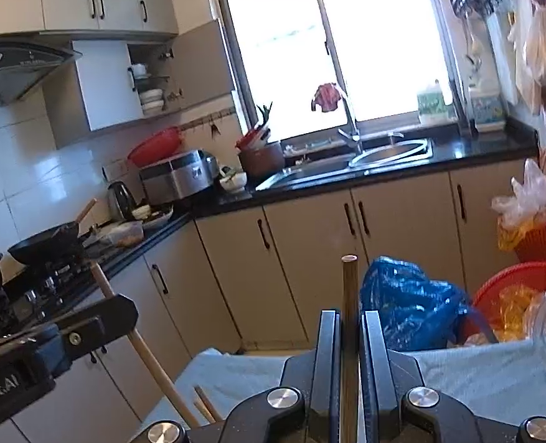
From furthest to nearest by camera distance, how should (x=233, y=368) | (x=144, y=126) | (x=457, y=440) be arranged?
(x=144, y=126)
(x=233, y=368)
(x=457, y=440)

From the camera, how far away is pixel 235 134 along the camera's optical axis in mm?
2076

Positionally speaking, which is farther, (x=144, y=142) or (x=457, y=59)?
(x=144, y=142)

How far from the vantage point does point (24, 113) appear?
1.471m

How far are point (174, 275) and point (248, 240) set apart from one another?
1.144 ft

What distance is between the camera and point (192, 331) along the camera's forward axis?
61.91 inches

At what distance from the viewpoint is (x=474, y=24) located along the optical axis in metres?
1.323

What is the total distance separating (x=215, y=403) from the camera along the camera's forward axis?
0.539 meters

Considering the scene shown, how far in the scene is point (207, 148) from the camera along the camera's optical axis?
2160mm

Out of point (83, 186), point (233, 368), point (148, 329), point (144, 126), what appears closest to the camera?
point (233, 368)

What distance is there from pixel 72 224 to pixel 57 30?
77.7 centimetres

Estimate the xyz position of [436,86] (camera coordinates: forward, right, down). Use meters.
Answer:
(1.631, 0.764, -0.656)

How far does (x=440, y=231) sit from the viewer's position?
1.310 meters

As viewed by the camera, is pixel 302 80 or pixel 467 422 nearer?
pixel 467 422

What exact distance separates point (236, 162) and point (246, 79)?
1.550 feet

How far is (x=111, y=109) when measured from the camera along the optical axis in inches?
63.67

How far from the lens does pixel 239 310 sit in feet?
5.948

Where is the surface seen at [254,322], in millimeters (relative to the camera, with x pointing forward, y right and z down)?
(1807, -96, 485)

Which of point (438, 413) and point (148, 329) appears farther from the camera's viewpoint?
point (148, 329)

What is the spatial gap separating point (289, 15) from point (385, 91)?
679 millimetres

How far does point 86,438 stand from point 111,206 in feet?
3.852

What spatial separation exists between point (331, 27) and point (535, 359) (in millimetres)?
1841

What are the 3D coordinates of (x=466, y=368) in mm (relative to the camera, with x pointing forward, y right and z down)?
(438, 253, 200)
